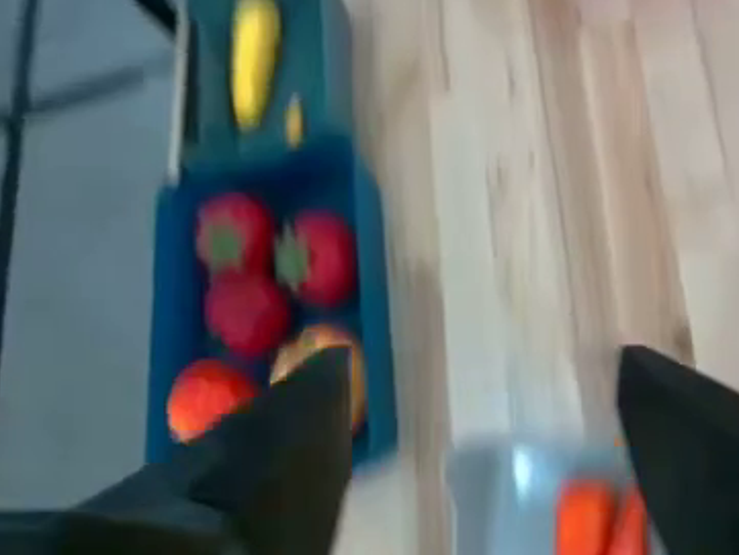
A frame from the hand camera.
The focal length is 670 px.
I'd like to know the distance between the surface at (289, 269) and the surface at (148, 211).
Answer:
That's roughly 1.42 m.
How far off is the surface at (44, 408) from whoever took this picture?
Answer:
Roughly 1.78 m.
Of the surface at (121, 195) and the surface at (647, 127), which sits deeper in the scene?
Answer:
The surface at (121, 195) lies farther out.
